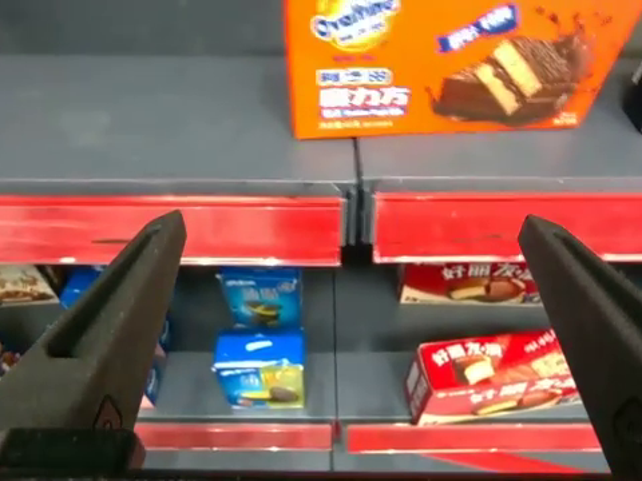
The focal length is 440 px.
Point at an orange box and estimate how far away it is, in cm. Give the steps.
Position in the image: (450, 66)
Edges: (289, 69), (609, 69)
Span in pixels = 609 - 289 = 320 px
Real span ≈ 17.3 cm
Depth = focal length · real span / span in pixels = 440 · 17.3 / 320 = 23.8 cm
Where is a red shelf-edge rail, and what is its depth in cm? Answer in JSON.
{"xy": [27, 229], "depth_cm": 24.3}
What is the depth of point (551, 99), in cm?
24.8
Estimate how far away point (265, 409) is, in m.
0.56
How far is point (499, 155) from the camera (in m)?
0.25
